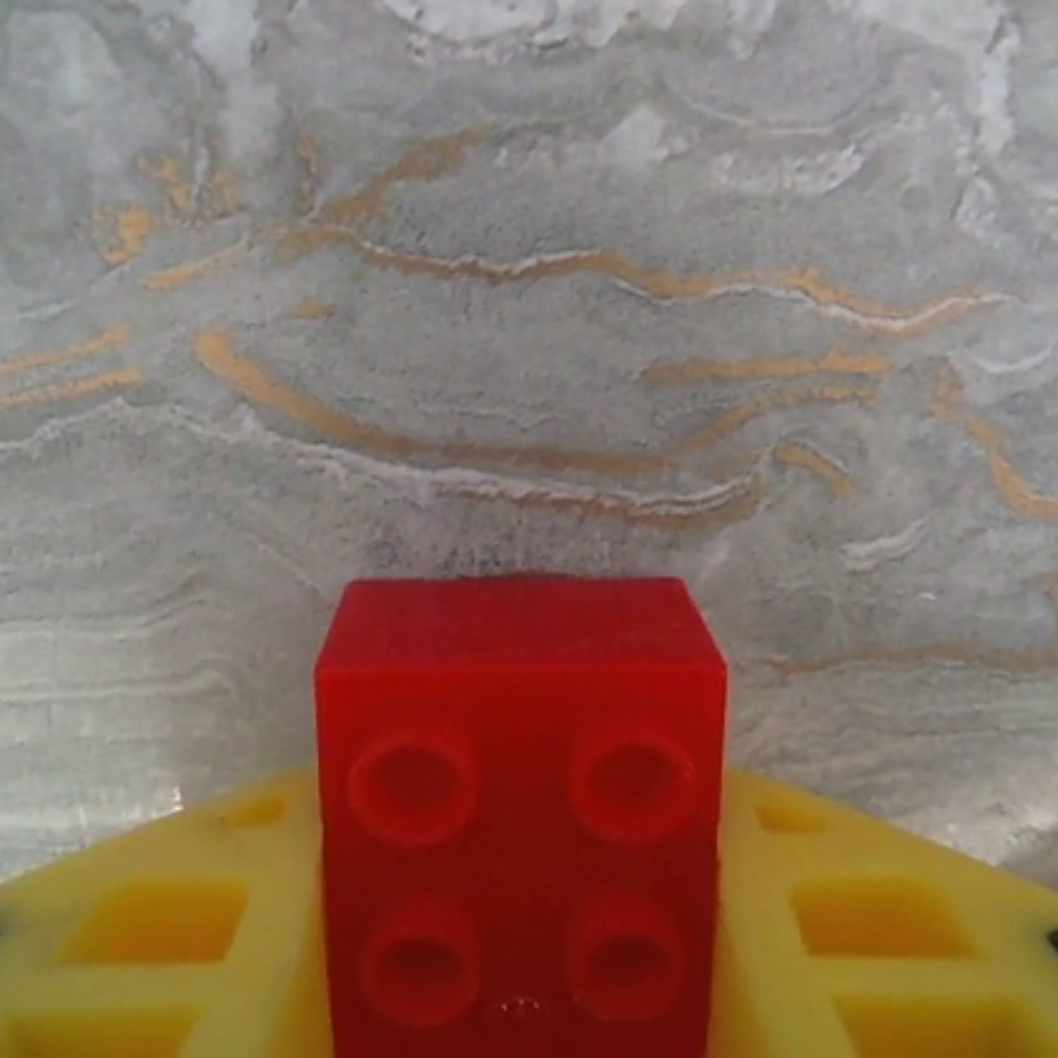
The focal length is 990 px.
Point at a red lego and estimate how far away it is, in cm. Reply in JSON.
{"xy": [522, 730], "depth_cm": 7.2}
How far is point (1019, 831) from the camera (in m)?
0.103
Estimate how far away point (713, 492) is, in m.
0.092
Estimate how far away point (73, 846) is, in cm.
9.7
